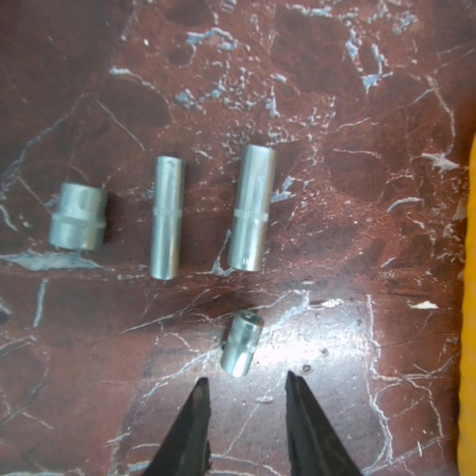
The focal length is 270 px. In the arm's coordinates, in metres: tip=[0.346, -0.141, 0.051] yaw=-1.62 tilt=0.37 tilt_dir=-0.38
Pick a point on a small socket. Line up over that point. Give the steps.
Small socket: pixel (241, 348)
Where the gripper would land: (243, 353)
Gap right in the image ≈ 0.000 m
Gap up in the image ≈ 0.003 m
Image right, in the arm's axes = (cos(yaw), sin(yaw)) = (cos(-1.62), sin(-1.62)) = (-0.049, -0.999)
Image up, in the arm's axes = (-sin(yaw), cos(yaw)) = (0.999, -0.049)
Move = gap right × image right + gap up × image up = 0.000 × (-0.049, -0.999) + 0.003 × (0.999, -0.049) = (0.003, 0.000) m
New position = tip + move = (0.346, -0.141) + (0.003, 0.000) = (0.349, -0.141) m
Length of the move = √(0.003² + 0.000²) = 0.003 m
Already lined up (within 0.02 m)? 0.003 < 0.02, so yes
